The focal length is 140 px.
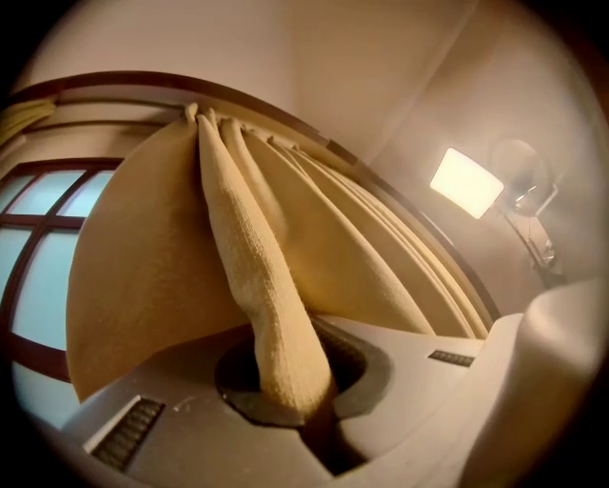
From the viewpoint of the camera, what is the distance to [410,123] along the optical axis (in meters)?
0.655

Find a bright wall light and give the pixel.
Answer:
(466, 182)

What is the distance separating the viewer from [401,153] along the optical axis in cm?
76.7

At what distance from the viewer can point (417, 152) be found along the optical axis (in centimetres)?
69.9

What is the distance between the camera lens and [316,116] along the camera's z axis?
621 millimetres

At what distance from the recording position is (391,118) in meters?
0.699

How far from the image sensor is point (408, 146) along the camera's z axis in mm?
720

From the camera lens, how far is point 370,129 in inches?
29.04

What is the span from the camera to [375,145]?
834 millimetres

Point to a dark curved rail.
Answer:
(115, 77)
